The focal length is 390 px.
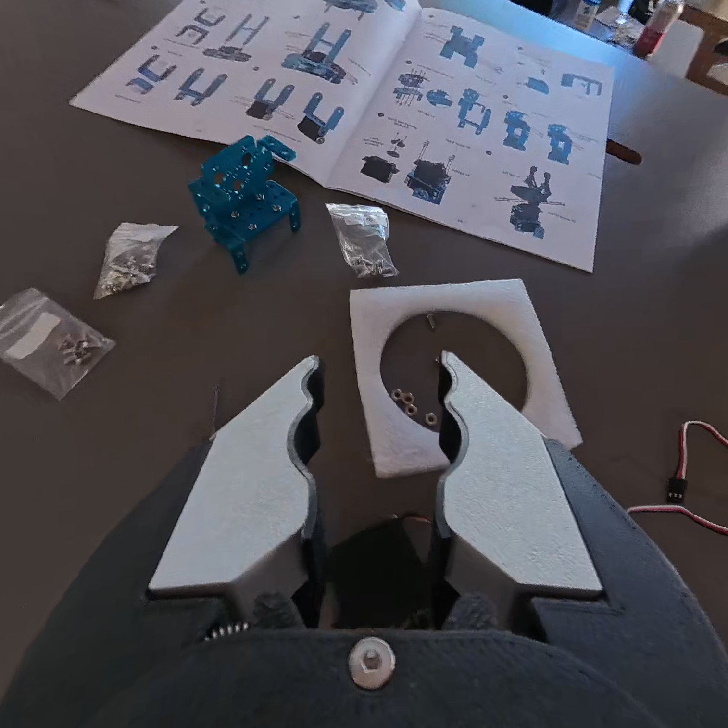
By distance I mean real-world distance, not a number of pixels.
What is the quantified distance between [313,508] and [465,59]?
1.526 feet

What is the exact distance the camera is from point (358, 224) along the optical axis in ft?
0.841

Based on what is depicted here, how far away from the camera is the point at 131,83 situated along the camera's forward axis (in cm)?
34.1

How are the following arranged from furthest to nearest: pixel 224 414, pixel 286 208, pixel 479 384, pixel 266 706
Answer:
pixel 286 208 → pixel 224 414 → pixel 479 384 → pixel 266 706

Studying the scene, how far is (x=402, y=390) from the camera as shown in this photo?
9.09 inches

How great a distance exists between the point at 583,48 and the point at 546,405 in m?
0.433

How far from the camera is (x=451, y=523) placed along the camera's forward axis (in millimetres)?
70

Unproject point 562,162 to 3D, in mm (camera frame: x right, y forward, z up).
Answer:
(172, 339, 171)

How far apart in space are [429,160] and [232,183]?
16.6cm

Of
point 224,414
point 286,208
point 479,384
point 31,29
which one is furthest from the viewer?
point 31,29

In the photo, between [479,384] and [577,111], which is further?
[577,111]

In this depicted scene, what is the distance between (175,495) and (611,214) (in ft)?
1.205

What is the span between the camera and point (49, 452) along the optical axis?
203 mm

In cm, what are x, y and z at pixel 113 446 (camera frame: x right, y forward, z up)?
(-12.9, 20.6, -4.4)

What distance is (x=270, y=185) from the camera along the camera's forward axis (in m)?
0.267

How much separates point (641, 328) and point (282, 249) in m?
0.255

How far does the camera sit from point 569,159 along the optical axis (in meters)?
0.342

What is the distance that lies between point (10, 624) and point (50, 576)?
21mm

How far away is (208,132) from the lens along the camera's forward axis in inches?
12.27

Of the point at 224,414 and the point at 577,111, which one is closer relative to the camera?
the point at 224,414

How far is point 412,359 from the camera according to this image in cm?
24.1

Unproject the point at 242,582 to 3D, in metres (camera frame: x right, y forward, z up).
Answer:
(-0.020, 0.062, -0.036)

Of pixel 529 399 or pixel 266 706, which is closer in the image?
pixel 266 706
